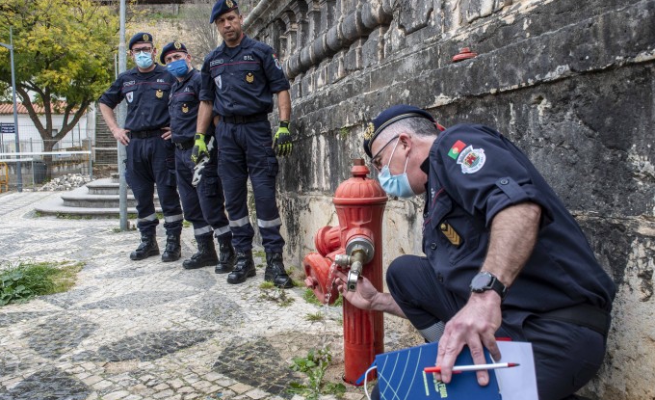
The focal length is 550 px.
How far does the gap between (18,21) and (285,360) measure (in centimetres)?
2568

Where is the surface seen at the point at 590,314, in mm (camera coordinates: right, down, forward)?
(783, 341, 1634)

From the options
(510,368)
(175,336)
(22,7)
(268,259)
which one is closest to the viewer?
(510,368)

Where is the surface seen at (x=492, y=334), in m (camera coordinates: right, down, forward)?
(0.42, 0.34, 1.40)

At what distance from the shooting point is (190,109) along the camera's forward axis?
5472mm

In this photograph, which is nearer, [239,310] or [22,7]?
[239,310]

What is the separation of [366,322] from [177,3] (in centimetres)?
4123

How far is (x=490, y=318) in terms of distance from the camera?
4.61ft

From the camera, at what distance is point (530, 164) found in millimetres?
1727

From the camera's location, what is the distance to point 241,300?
4.22m

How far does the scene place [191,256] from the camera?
5.98 m

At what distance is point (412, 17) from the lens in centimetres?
317

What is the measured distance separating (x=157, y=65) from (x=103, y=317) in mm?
3322

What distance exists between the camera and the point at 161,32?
37.3 metres

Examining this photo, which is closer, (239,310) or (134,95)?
(239,310)

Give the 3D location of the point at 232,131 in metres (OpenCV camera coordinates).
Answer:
(-0.80, -0.57, 4.66)

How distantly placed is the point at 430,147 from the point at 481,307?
28.5 inches

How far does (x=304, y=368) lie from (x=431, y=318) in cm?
89

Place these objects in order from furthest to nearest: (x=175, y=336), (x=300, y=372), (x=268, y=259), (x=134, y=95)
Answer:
(x=134, y=95) → (x=268, y=259) → (x=175, y=336) → (x=300, y=372)

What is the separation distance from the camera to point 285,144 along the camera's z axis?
4.46 meters

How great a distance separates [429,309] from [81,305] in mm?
3097

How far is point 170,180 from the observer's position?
6.06 m

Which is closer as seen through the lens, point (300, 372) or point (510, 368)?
point (510, 368)
